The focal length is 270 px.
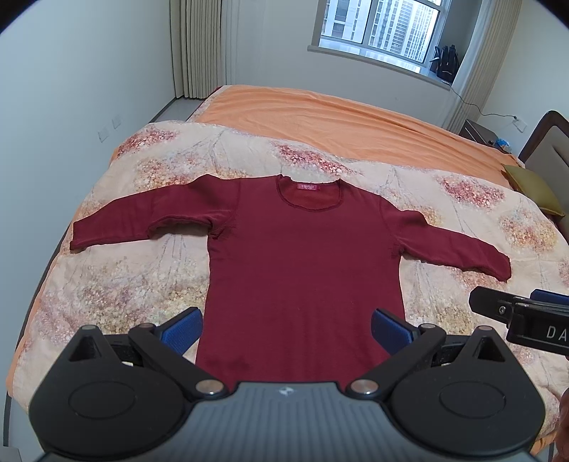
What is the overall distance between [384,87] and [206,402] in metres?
2.81

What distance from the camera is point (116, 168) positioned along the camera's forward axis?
1.914 feet

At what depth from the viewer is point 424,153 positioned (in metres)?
1.07

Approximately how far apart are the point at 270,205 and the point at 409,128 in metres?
1.06

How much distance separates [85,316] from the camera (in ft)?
1.30

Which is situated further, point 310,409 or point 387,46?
point 387,46

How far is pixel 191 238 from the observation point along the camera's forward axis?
0.53 meters

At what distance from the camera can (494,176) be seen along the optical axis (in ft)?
3.56

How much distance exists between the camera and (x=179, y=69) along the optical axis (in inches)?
80.18

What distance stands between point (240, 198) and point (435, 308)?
0.50 m

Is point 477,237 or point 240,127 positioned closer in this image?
point 477,237

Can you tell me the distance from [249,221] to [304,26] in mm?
2264

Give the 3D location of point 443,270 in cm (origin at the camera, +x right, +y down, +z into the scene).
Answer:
(38.1, 7.1, 55.5)

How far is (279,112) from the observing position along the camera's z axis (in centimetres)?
112.3

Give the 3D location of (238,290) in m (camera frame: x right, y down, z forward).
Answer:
(-0.087, 0.090, 0.481)

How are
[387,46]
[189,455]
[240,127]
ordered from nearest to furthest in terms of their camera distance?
[189,455] → [240,127] → [387,46]

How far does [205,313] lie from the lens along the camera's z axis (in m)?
0.45

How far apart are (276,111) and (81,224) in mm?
952

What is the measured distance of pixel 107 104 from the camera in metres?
1.31

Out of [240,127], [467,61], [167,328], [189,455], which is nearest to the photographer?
[189,455]

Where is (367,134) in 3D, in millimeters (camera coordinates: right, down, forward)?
(372, -483, 1093)

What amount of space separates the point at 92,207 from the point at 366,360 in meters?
0.70

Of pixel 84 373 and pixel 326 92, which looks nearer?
pixel 84 373
